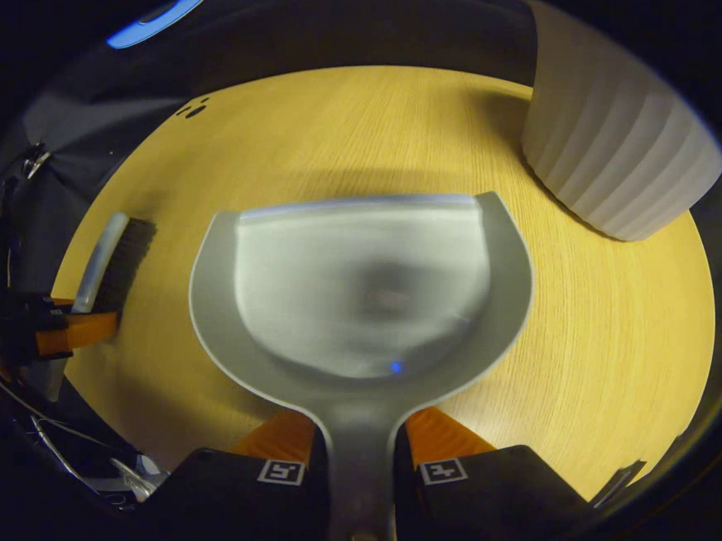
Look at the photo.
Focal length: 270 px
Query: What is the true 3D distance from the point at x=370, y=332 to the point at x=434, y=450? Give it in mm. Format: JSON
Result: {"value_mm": 90}
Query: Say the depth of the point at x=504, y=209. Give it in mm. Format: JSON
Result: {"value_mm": 149}
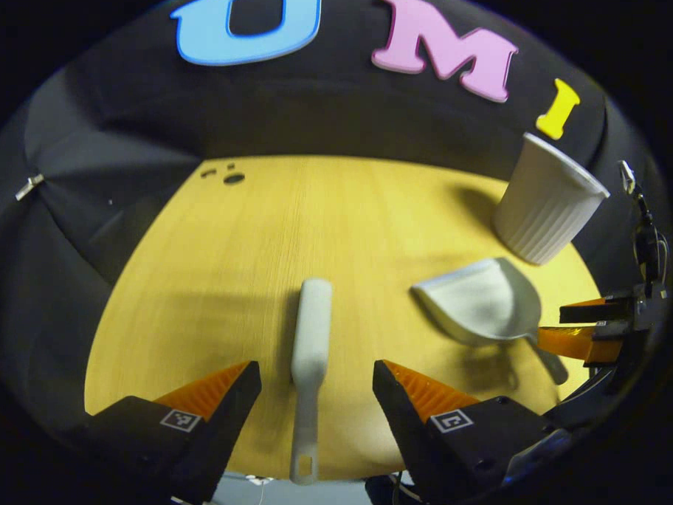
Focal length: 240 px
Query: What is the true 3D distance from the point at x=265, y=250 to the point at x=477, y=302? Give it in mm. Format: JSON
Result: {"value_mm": 346}
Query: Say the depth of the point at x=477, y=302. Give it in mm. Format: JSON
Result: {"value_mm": 309}
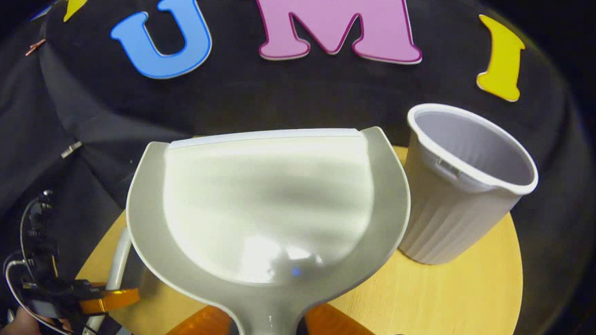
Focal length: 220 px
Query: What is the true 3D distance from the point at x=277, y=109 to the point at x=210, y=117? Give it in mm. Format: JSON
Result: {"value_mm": 201}
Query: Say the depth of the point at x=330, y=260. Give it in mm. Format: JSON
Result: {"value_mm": 144}
